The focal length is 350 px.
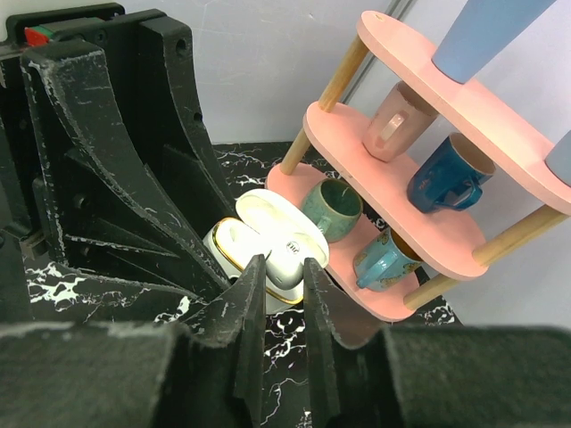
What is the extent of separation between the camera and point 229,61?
639 mm

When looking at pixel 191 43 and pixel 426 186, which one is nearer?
pixel 191 43

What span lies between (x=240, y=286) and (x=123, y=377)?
0.250 feet

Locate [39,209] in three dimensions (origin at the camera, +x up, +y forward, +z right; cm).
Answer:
(0.3, 13.8, -10.0)

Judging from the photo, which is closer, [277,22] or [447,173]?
[447,173]

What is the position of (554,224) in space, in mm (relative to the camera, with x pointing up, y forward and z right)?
(-9, 454, 349)

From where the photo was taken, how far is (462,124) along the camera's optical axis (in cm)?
41.0

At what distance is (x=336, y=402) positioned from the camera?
0.206ft

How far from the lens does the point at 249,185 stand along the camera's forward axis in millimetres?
706

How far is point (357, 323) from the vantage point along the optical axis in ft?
0.257

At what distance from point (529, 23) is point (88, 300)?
2.135 feet

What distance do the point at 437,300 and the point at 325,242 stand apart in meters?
0.667

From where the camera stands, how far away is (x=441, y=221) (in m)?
0.563

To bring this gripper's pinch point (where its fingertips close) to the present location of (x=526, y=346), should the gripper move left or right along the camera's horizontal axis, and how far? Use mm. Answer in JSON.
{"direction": "right", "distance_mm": 24}

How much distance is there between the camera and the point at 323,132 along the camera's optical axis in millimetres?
570

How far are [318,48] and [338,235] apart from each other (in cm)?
38.7

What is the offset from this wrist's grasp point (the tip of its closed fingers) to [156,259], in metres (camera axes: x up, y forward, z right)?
(0.000, 0.012, -0.059)

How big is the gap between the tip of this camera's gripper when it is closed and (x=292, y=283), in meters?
0.013

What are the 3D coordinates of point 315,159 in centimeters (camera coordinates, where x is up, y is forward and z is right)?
(14.3, 85.3, 6.4)

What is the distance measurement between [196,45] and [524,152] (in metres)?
0.516

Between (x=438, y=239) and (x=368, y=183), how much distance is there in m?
0.136

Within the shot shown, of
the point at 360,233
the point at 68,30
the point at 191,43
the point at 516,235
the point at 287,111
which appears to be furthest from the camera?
the point at 287,111

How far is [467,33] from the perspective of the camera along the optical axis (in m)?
0.436

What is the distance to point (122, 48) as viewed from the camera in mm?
134

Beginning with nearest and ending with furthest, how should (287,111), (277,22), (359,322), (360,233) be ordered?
1. (359,322)
2. (277,22)
3. (360,233)
4. (287,111)

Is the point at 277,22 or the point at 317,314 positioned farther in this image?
the point at 277,22

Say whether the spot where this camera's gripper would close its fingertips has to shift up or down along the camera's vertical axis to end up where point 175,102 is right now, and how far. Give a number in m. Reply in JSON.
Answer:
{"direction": "up", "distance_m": 0.069}
